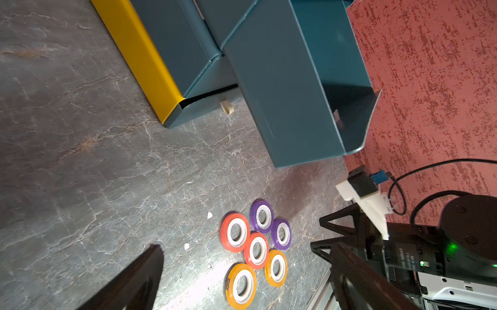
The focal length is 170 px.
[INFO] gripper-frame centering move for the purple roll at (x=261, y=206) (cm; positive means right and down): [2.7, 14.2]
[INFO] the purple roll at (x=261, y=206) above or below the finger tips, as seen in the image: above
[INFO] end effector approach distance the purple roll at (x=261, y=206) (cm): 18.9
